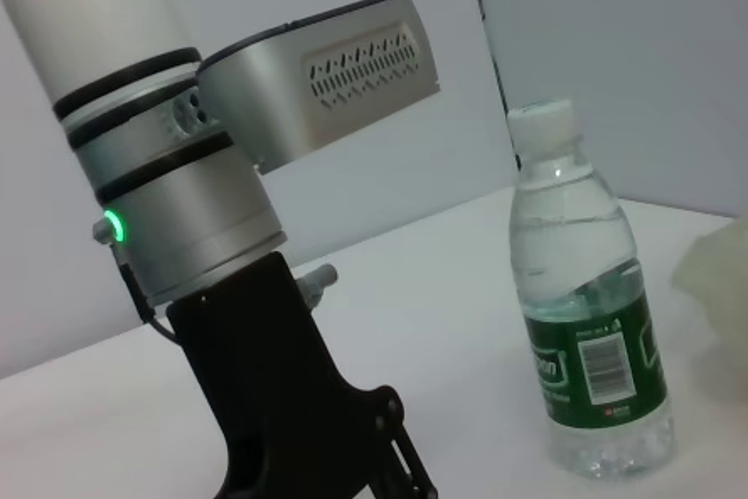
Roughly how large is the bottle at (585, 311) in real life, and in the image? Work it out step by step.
True size ≈ 17.9 cm
Opposite edges: (541, 103), (621, 477)
Apparent size = √((621 − 541)² + (477 − 103)²) = 382 px
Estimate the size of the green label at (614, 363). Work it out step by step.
True size ≈ 5.6 cm
Opposite edges: (540, 379), (657, 354)
Apparent size = √((657 − 540)² + (379 − 354)²) = 120 px
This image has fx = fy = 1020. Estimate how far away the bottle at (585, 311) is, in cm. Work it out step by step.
Distance from the camera = focal length × true size / apparent size = 1020 × 17.9 / 382 = 47.8 cm
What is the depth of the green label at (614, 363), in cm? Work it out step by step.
Distance from the camera = focal length × true size / apparent size = 1020 × 5.6 / 120 = 47.6 cm
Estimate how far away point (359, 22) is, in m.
0.40
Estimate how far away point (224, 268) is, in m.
0.39
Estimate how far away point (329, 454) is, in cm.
39.9
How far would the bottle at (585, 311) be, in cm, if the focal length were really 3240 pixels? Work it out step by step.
Distance from the camera = focal length × true size / apparent size = 3240 × 17.9 / 382 = 151.8 cm
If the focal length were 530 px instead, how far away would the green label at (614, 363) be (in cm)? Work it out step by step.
Distance from the camera = focal length × true size / apparent size = 530 × 5.6 / 120 = 24.7 cm
